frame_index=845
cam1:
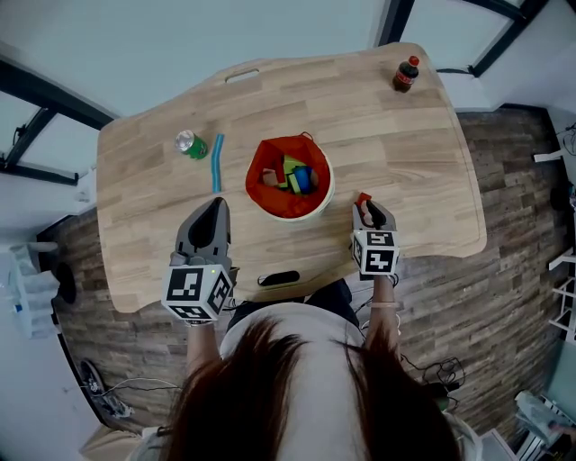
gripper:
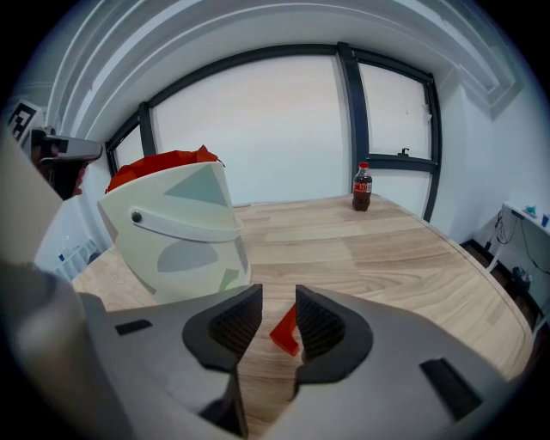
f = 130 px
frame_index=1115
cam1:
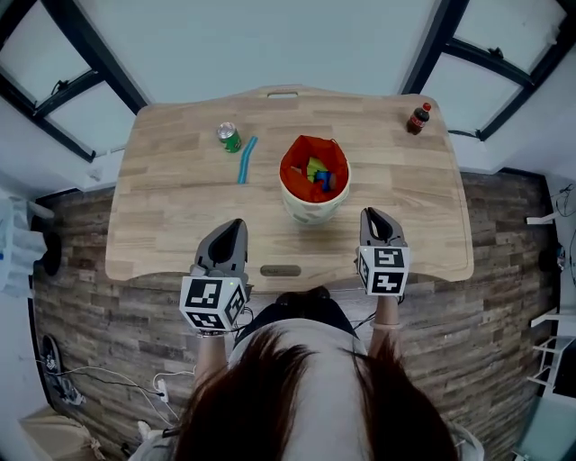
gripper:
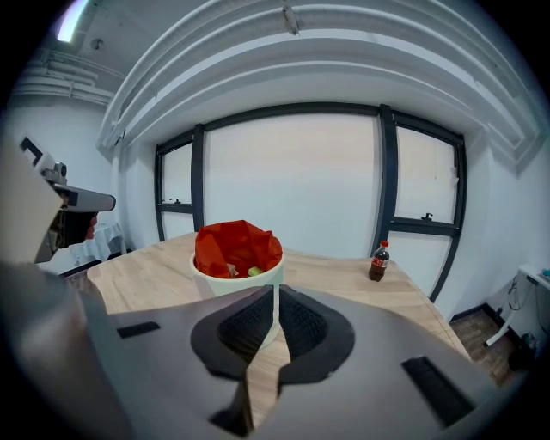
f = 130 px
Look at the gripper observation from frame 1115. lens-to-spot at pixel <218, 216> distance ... 1.255 m.
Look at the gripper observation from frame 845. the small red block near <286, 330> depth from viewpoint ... 0.110 m.
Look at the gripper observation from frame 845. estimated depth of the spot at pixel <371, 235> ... 0.278 m.
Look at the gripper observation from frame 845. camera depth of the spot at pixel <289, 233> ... 0.345 m.
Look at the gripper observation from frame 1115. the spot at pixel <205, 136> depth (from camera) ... 1.137 m.
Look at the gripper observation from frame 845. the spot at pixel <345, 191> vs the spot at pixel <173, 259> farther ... The spot at pixel <345, 191>.
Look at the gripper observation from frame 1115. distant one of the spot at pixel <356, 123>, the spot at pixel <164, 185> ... The spot at pixel <164, 185>.
